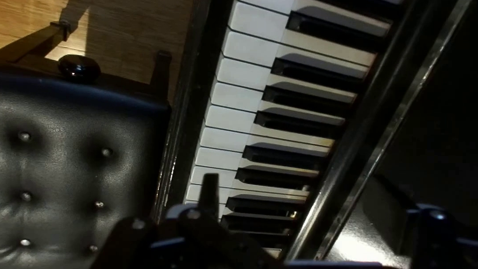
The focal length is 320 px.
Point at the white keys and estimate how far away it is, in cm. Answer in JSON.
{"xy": [233, 99], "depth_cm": 31.3}
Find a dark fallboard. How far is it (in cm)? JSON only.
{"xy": [432, 139], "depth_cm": 27.3}
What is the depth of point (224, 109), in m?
0.318
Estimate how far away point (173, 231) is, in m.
0.117
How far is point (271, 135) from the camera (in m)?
0.343
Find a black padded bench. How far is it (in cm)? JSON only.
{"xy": [64, 170], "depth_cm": 64.4}
